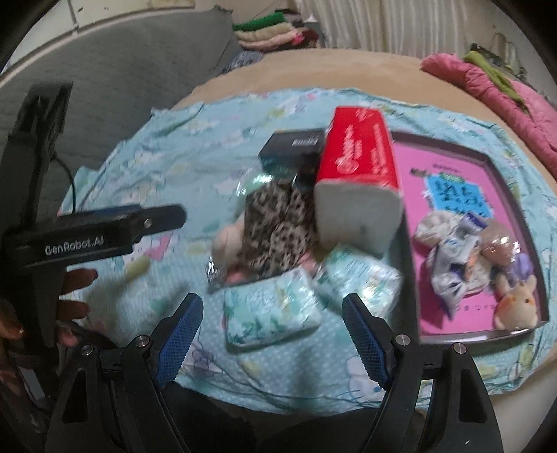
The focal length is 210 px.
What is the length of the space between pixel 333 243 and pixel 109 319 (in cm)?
30.2

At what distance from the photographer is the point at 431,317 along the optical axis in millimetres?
144

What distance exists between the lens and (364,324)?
0.085 meters

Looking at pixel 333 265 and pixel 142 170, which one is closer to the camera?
pixel 333 265

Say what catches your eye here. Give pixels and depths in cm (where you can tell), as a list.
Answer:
- leopard-print cloth (274, 227): 18.3 cm
- red tissue pack (358, 167): 15.9 cm
- pink tray (497, 194)
- small bunny plush (515, 307)

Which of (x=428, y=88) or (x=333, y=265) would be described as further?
(x=428, y=88)

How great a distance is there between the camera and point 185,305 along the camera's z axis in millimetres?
99

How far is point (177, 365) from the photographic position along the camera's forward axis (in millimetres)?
74

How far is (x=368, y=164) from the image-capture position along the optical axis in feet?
0.524

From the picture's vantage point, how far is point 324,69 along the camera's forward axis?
0.655 meters

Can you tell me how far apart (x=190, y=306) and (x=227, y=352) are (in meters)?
0.106

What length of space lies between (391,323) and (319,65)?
1.027 m

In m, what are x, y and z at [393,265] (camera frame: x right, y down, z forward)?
(0.121, 0.028, 0.195)

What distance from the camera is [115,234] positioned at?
0.282 feet

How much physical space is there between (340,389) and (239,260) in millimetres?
148

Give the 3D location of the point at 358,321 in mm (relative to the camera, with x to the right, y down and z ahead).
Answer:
(39, 39, 91)

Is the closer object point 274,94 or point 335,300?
point 335,300

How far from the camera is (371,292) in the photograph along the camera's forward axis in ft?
0.547
